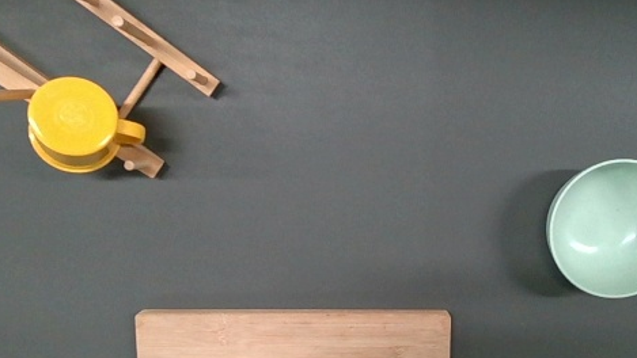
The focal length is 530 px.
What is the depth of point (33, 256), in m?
0.55
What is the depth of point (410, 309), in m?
0.56
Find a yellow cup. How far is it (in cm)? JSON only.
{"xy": [76, 132], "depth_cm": 43.3}
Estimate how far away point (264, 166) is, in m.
0.54
